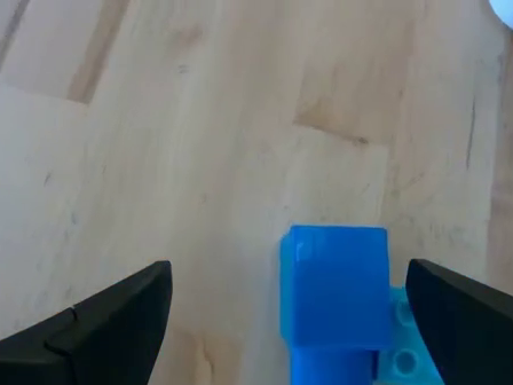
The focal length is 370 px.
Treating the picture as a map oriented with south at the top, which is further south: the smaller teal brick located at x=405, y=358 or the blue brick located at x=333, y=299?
the blue brick
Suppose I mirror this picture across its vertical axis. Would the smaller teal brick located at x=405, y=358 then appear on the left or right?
left
